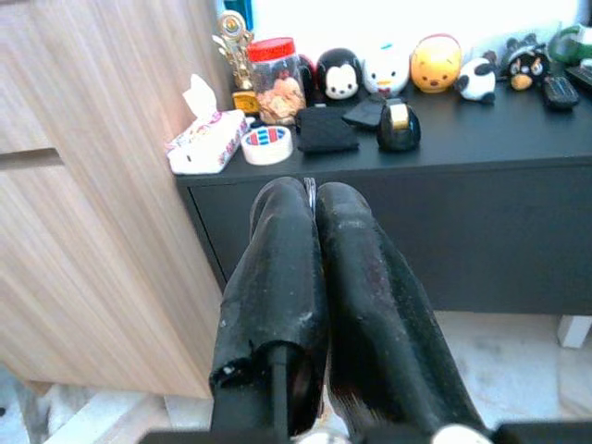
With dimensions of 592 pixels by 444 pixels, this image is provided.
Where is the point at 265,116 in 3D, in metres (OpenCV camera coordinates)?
(-0.056, -0.205, 0.763)

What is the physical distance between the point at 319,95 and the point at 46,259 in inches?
24.09

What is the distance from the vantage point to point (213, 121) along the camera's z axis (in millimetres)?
652

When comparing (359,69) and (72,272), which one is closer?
(72,272)

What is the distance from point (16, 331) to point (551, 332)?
47.14 inches

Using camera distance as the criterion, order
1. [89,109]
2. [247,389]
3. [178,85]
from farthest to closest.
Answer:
[178,85], [89,109], [247,389]

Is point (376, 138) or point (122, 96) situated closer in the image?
point (122, 96)

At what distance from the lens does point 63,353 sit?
0.803 m

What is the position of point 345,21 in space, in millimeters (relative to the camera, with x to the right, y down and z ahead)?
(116, -430, 818)

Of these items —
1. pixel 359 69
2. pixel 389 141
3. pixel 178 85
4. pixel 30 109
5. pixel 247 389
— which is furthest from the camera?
pixel 359 69

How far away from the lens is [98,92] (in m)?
0.501

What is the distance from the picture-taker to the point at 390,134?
0.582 metres

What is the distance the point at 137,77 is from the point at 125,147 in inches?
4.64

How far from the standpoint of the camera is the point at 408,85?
0.807 m

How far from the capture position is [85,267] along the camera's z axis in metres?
0.588

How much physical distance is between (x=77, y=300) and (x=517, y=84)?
891mm

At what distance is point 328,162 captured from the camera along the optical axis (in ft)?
1.990

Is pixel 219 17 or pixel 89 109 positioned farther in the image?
pixel 219 17

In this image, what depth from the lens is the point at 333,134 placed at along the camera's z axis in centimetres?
63.6

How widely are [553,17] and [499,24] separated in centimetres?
9.6

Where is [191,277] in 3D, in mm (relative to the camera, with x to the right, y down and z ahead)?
(-192, 117, 701)

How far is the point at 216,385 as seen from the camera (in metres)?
0.065

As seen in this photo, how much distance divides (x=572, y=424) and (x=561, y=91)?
2.407 ft
